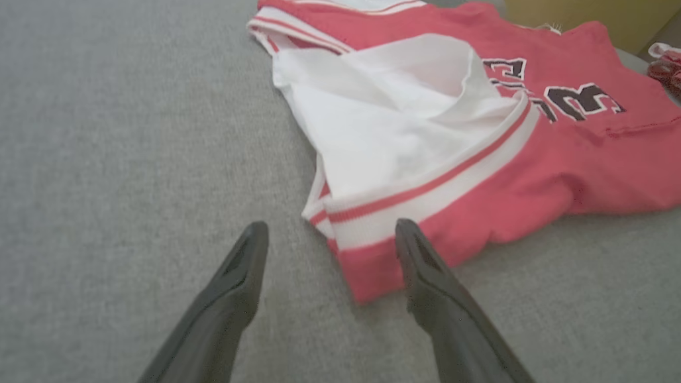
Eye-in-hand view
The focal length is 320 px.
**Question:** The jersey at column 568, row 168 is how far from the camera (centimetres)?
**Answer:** I'd estimate 16 cm.

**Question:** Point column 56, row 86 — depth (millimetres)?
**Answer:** Approximately 142 mm.

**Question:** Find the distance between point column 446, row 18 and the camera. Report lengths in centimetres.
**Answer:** About 28 cm.

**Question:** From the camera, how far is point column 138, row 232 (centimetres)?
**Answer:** About 11 cm from the camera.

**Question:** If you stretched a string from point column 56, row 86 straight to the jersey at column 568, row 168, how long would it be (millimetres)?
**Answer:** About 243 mm, straight-line.

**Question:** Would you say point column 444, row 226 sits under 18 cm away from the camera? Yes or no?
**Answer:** yes

